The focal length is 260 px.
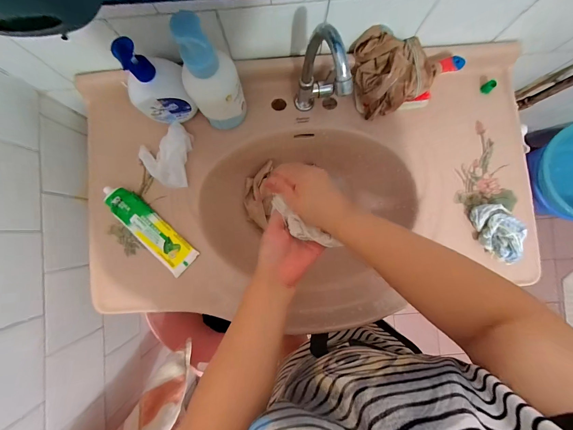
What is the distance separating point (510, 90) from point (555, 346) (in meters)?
0.474

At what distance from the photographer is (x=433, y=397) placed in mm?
207

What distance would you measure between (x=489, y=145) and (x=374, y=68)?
0.842 feet

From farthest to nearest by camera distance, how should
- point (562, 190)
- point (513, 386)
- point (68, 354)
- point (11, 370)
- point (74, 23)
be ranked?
1. point (562, 190)
2. point (68, 354)
3. point (11, 370)
4. point (513, 386)
5. point (74, 23)

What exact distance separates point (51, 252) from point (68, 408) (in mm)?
306

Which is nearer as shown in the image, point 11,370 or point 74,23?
point 74,23

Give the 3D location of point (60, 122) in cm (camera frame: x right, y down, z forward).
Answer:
(-46.3, -19.0, 53.3)

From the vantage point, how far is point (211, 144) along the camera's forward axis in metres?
0.492

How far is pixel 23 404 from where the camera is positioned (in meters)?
0.426

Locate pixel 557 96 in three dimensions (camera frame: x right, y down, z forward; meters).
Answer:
(0.976, -0.425, 0.933)

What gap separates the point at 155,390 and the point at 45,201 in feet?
1.615

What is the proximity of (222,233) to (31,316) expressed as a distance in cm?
35.1

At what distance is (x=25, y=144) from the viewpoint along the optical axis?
0.464m

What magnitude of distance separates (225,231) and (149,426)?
1.553ft

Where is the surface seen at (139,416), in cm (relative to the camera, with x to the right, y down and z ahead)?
(-33.2, 45.6, 58.8)

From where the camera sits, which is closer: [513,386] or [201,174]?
[513,386]

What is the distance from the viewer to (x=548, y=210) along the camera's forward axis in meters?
0.885

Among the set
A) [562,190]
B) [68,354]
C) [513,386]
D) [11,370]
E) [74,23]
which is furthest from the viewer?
[562,190]

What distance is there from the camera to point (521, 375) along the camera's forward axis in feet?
0.676

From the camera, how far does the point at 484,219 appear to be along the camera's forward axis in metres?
0.434

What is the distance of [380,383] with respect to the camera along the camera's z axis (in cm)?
24.2

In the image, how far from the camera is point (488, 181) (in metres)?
0.470

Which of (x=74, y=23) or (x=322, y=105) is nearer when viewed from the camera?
(x=74, y=23)
